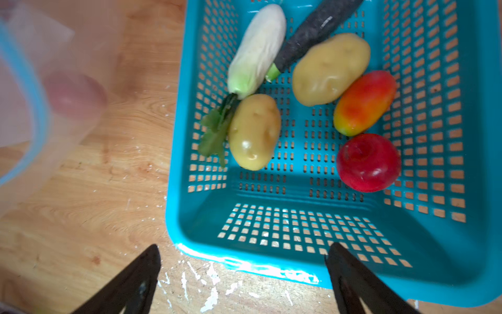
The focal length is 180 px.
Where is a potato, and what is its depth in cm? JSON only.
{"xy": [255, 125], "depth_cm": 21.4}
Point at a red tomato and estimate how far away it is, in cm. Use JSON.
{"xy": [368, 159], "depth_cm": 18.1}
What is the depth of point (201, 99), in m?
0.20
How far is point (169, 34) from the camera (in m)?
0.32
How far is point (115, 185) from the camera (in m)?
0.31
